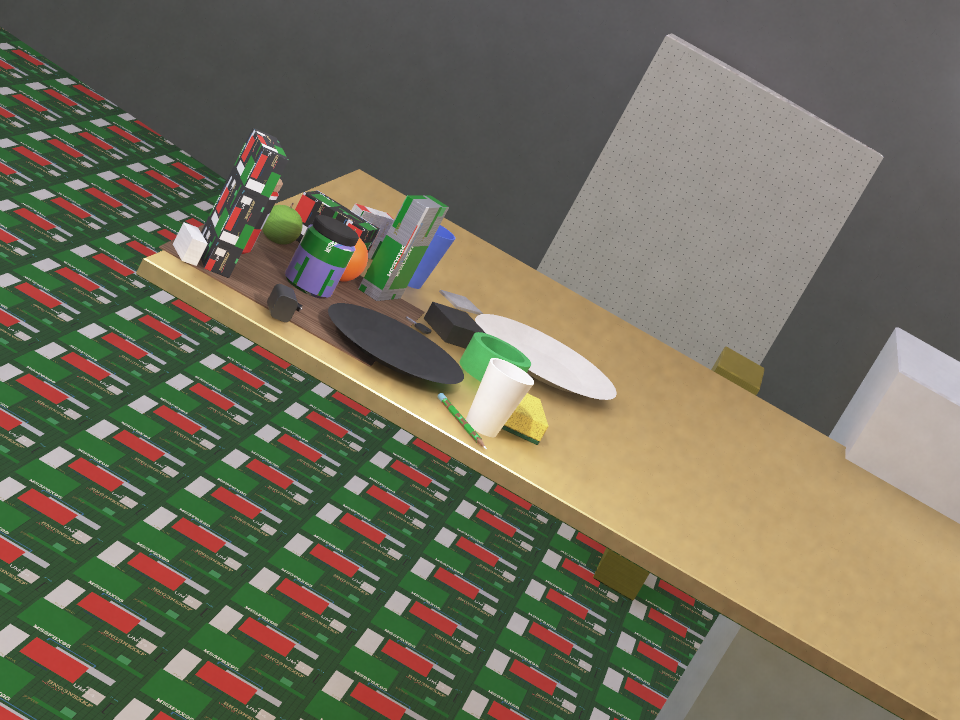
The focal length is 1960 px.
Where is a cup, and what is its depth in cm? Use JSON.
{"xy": [498, 396], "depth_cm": 272.8}
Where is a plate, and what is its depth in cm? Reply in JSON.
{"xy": [395, 344], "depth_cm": 290.7}
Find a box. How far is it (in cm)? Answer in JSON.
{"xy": [403, 247], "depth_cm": 305.1}
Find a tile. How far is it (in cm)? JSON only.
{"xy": [460, 302], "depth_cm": 331.3}
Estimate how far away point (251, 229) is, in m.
2.79
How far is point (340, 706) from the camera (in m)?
3.77
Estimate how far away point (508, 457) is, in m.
2.72
